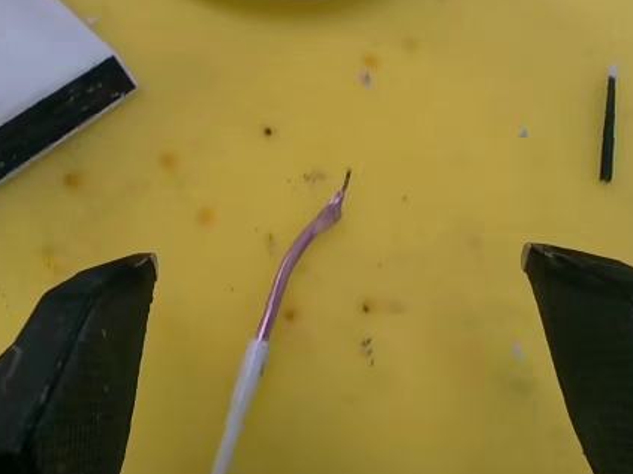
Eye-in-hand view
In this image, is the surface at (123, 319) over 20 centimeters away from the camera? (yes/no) No.
